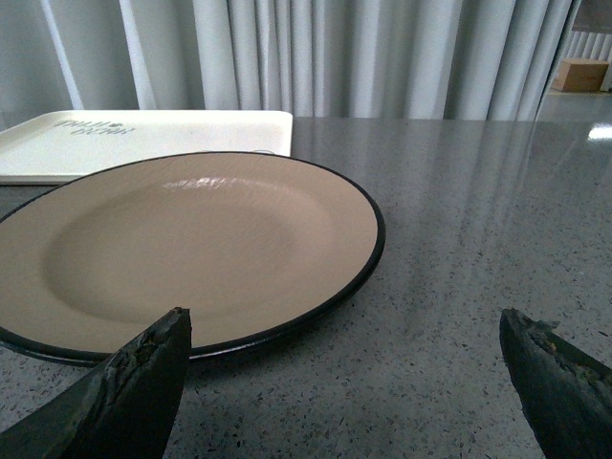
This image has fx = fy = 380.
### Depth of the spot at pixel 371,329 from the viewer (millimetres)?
The depth is 215 mm.

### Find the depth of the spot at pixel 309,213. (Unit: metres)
0.27 m.

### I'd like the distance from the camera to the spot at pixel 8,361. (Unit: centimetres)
The camera is 20 cm from the spot at pixel 8,361.

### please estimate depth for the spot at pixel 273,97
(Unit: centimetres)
It's roughly 62 cm from the lens.

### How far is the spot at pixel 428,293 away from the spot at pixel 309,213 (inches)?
Around 4 in.

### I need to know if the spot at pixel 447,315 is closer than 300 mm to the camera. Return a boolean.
true

